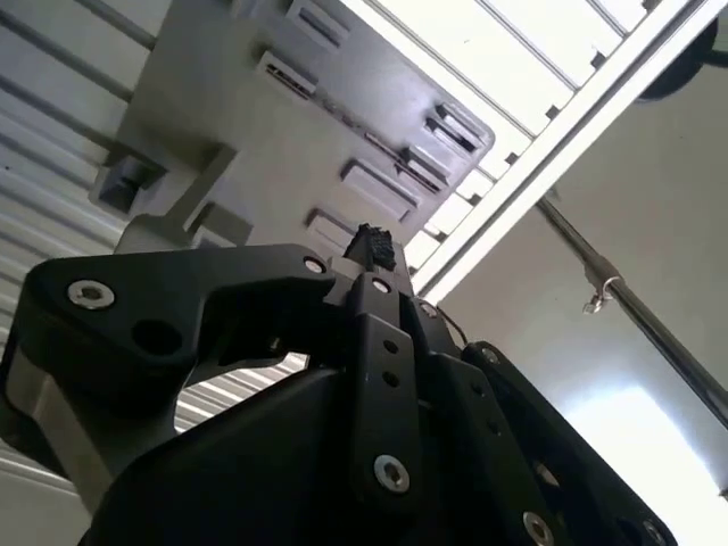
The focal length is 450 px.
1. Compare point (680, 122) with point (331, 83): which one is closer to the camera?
Looks like point (331, 83).
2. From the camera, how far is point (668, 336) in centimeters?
About 39.8 cm from the camera.
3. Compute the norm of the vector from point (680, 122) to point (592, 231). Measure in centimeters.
approx 33.2 cm
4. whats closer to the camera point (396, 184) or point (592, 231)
Point (396, 184) is closer.
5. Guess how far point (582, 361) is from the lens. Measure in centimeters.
The depth is 152.7 cm.
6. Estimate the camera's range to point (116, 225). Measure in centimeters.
35.0 cm, roughly.
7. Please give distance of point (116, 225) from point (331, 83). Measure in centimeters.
Just about 20.2 cm.
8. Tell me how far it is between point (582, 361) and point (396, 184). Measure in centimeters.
I'd say 145.1 cm.
